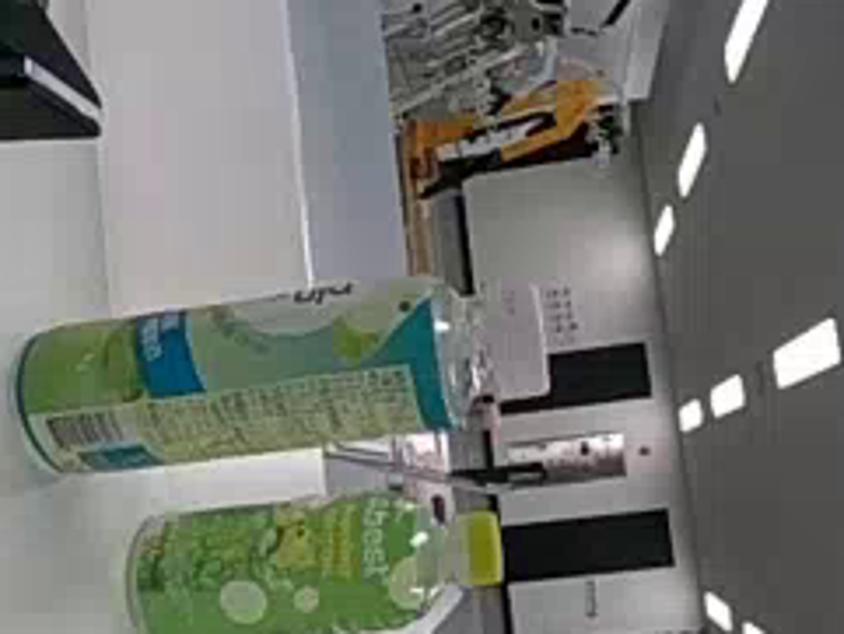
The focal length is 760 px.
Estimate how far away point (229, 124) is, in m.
0.33
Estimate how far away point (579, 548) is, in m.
6.46
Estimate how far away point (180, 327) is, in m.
0.25
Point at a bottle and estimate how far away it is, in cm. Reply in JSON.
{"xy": [320, 565], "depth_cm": 28.9}
